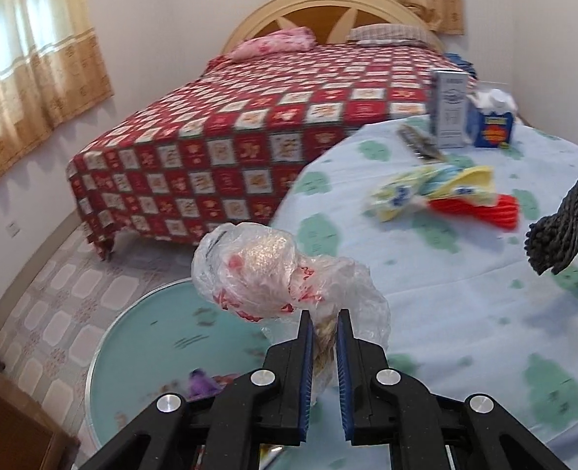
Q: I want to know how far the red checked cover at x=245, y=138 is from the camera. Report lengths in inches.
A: 29.6 inches.
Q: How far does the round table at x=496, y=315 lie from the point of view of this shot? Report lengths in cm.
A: 19.6 centimeters.
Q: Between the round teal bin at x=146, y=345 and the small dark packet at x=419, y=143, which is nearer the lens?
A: The round teal bin.
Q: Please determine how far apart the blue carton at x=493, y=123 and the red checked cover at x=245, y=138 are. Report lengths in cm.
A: 57.7 centimeters.
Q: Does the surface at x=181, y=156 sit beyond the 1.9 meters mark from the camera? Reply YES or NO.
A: NO.
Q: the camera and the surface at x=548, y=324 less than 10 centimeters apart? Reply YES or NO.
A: NO.
